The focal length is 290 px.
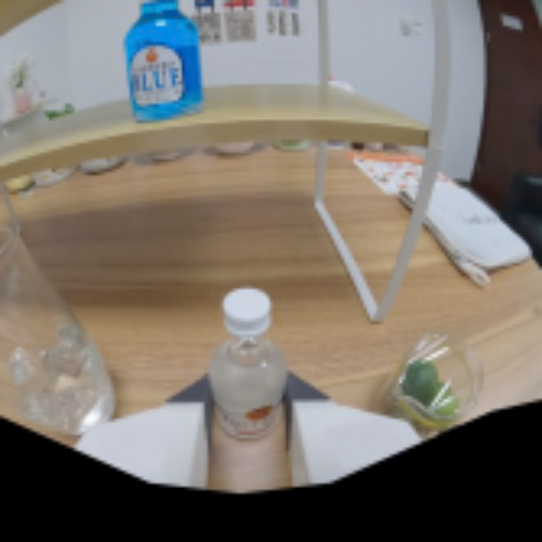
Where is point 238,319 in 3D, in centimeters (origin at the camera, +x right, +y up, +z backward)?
(-1.0, -1.6, -8.8)

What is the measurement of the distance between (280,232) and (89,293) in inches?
8.64

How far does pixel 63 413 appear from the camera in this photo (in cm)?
10.3

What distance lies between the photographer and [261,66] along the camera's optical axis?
148.6cm

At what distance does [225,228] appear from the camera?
0.328 meters

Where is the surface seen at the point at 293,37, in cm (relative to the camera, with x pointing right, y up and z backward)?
(19.8, 149.0, -136.6)

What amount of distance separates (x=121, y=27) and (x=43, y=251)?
6.090 feet

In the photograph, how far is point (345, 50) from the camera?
1.453 m

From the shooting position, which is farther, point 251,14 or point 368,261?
point 251,14

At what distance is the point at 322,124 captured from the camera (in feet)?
0.378

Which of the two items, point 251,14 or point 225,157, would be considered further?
point 251,14

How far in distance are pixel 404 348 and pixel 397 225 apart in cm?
18.9

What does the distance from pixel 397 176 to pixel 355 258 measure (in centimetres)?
27.1

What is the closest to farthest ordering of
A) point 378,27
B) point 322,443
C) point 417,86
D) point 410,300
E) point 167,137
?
point 322,443
point 167,137
point 410,300
point 378,27
point 417,86

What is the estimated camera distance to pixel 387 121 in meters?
0.122

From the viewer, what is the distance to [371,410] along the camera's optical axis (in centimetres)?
17.1

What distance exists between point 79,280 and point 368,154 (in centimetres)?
57.8

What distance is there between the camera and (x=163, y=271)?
27.0cm

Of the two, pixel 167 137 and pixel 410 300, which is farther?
pixel 410 300

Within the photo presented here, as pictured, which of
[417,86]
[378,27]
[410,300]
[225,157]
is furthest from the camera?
[417,86]

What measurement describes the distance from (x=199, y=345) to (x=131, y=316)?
0.070m

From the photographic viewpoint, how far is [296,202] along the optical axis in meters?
0.378

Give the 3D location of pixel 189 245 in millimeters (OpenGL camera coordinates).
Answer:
(-89, 28, -302)
